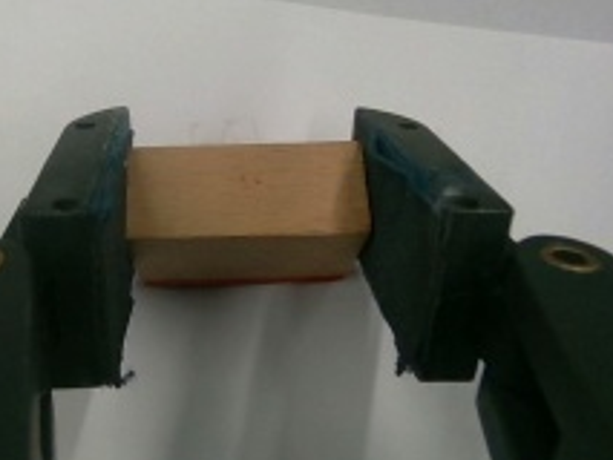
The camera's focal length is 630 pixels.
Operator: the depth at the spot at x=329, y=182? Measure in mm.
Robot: approximately 90 millimetres
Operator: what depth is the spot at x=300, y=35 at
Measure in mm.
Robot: approximately 130 millimetres
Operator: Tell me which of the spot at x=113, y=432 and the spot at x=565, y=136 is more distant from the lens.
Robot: the spot at x=565, y=136
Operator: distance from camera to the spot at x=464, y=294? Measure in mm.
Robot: approximately 78 millimetres
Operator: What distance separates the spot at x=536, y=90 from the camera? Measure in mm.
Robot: approximately 131 millimetres
